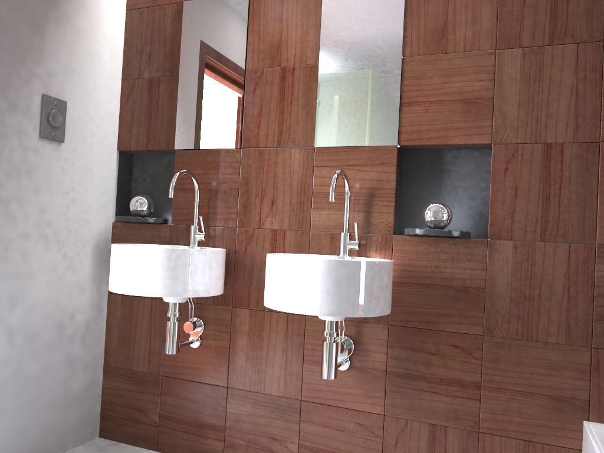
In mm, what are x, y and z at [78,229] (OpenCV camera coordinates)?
(-918, 13, 2150)

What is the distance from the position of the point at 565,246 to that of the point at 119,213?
1.81m

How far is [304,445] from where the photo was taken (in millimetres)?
1944

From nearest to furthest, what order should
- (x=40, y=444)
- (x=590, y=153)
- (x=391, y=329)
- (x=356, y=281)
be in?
(x=356, y=281), (x=590, y=153), (x=391, y=329), (x=40, y=444)

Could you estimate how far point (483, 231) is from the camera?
6.07ft

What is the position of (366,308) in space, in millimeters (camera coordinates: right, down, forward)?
(190, 242, 1540)

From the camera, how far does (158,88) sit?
7.44 feet

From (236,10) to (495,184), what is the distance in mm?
1237

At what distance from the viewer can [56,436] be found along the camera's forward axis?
6.86 ft

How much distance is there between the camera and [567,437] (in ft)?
5.32

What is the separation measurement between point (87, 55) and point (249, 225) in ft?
3.21

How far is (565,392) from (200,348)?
1331 millimetres

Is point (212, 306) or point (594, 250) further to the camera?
point (212, 306)

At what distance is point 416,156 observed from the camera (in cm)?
195

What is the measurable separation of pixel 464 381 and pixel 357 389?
0.37 metres

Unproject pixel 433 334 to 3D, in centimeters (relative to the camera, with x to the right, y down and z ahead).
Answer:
(45, 37, 179)

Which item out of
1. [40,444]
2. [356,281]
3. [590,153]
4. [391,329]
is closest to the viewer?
[356,281]

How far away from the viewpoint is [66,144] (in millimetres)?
2075

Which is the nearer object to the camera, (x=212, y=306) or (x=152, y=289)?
(x=152, y=289)

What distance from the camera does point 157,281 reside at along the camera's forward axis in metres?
1.75

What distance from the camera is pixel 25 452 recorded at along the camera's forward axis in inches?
76.9

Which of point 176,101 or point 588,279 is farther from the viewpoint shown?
point 176,101

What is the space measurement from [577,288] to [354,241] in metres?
0.72
